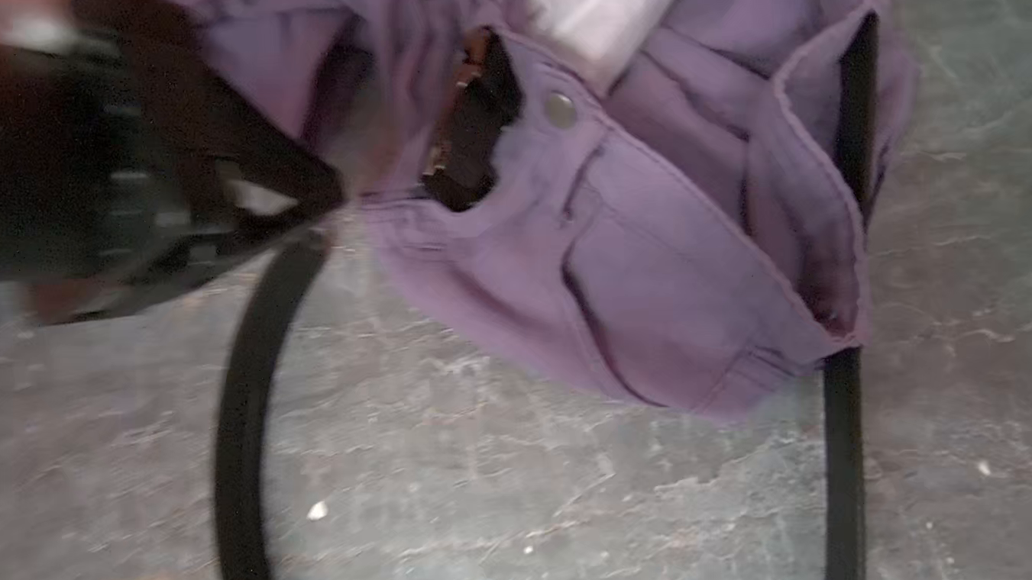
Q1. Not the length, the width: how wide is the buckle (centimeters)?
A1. Roughly 3.2 cm

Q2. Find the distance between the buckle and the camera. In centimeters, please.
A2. Roughly 27.3 cm

